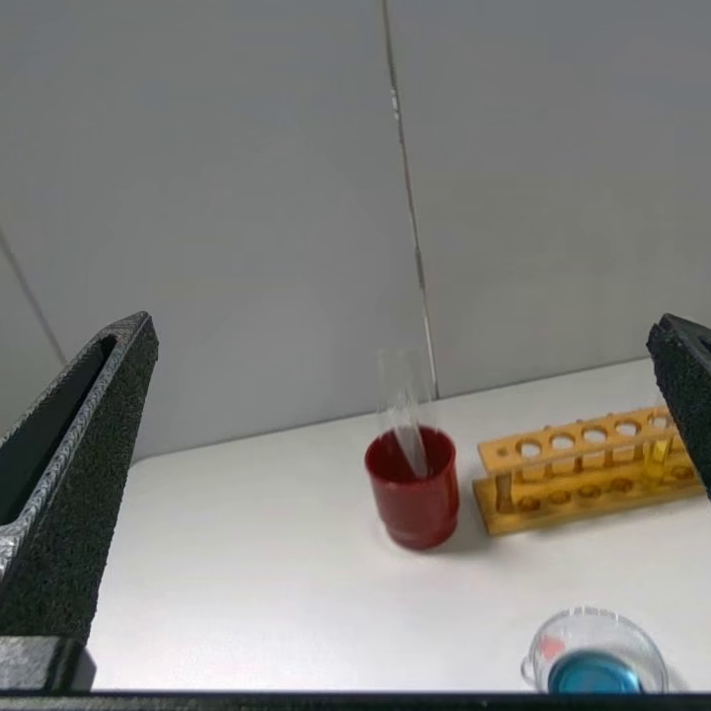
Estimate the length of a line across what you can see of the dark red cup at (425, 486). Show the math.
Physical size ≈ 7.3 cm
Edge pixels: (374, 494), (456, 482)
Size in the image = √((456 − 374)² + (494 − 482)²) = 83 px
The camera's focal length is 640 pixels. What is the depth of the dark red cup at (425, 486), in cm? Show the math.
Depth = focal length × physical size ÷ size in the image = 640 × 7.3 ÷ 83 = 56.3 cm
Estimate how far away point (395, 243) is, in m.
0.66
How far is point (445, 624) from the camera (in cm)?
52.2
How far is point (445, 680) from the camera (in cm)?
48.4
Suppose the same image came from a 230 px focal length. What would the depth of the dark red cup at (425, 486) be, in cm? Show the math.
Depth = focal length × physical size ÷ size in the image = 230 × 7.3 ÷ 83 = 20.2 cm
